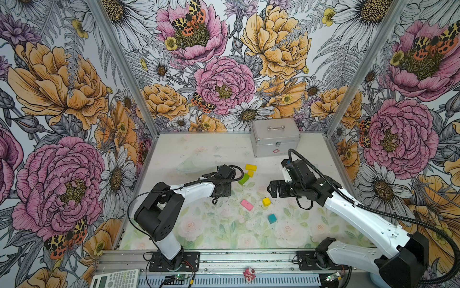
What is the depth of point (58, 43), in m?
0.58
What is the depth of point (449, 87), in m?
0.57
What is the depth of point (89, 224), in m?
0.70
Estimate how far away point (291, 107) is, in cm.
112.1
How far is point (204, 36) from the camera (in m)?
0.83
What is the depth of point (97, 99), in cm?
74.8
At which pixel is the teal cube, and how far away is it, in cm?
(272, 218), 86.3 cm
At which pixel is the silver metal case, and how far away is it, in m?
(274, 137), 1.017 m
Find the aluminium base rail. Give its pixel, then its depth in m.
(273, 260), 0.771 m
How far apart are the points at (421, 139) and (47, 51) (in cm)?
127.5
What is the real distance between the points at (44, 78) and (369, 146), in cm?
130.6
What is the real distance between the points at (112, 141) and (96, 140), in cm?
10.4
